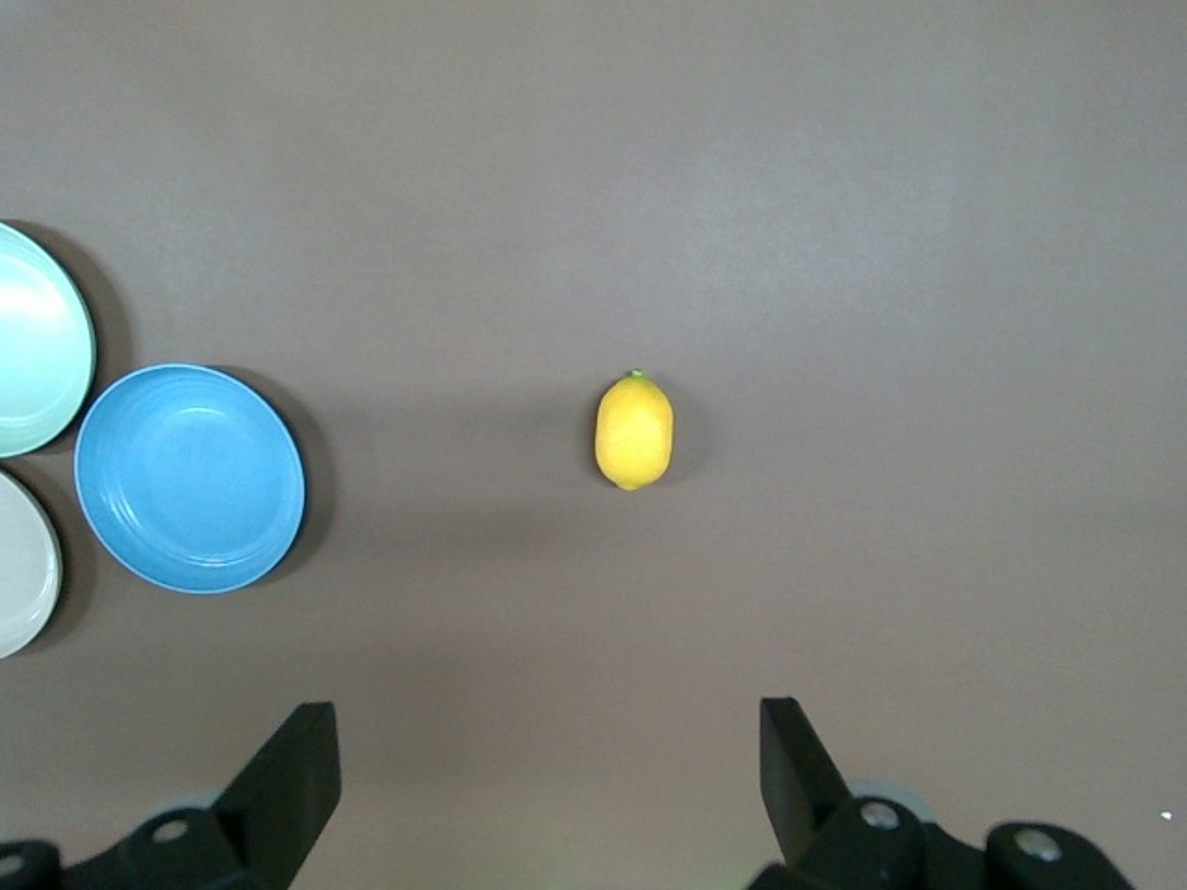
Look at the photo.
Prompt: Would it be a mistake to say the lemon is smaller than the plate at x=188, y=462?
A. yes B. no
Response: B

Prompt: Suppose the plate at x=188, y=462 and the lemon traded containers that were each made to measure. Which would end up with spare room, the lemon or the plate at x=188, y=462?
A. the lemon B. the plate
Response: A

